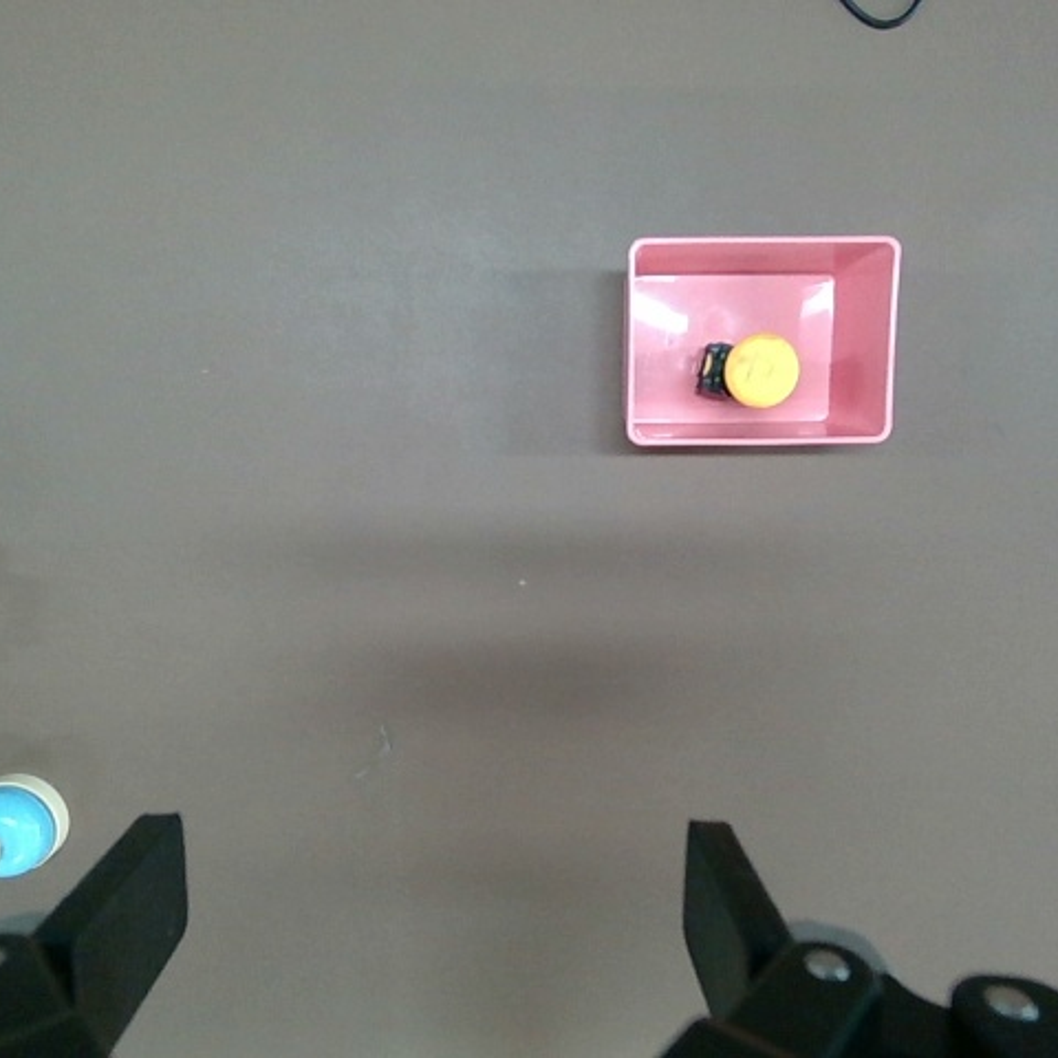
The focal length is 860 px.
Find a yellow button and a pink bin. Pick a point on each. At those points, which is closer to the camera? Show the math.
Yellow button: pixel (761, 373), depth ≈ 44.5 cm
Pink bin: pixel (818, 292), depth ≈ 51.7 cm
Comparison: 44.5 < 51.7
Answer: yellow button
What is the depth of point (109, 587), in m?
0.543
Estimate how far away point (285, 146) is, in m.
0.503
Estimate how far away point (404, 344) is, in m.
0.521
